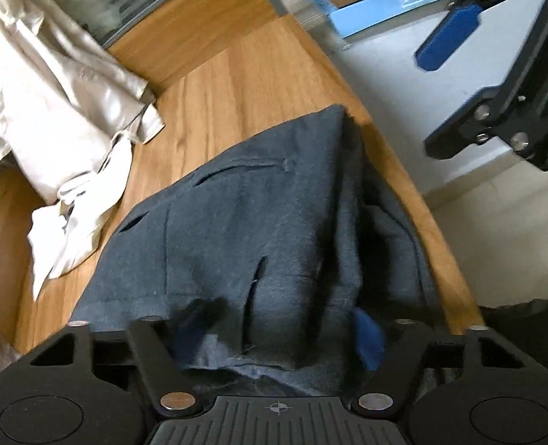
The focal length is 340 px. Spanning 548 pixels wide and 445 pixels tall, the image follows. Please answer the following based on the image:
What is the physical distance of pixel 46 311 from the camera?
0.368 metres

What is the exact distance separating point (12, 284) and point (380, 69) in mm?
789

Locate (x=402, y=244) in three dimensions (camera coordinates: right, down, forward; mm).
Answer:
(67, 12, 168)

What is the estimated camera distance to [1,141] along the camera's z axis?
1.479ft

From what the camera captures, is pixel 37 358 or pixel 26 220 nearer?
pixel 37 358

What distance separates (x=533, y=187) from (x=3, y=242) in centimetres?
120.9

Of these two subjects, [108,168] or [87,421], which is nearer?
[87,421]

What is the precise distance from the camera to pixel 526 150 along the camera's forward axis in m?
0.090

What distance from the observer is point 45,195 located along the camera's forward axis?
500 millimetres

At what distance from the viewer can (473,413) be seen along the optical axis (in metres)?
0.049

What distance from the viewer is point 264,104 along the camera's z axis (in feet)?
1.077

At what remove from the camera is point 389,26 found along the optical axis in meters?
0.523

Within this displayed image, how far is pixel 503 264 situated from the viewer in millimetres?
673

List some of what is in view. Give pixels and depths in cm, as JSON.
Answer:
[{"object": "wooden table", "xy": [215, 90], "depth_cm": 40.7}]

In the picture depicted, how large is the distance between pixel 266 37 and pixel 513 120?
410mm

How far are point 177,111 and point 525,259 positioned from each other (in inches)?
31.51

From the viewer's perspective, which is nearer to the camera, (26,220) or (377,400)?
(377,400)

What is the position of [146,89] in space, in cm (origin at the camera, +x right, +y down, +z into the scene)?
(-20.8, -21.5, 49.2)
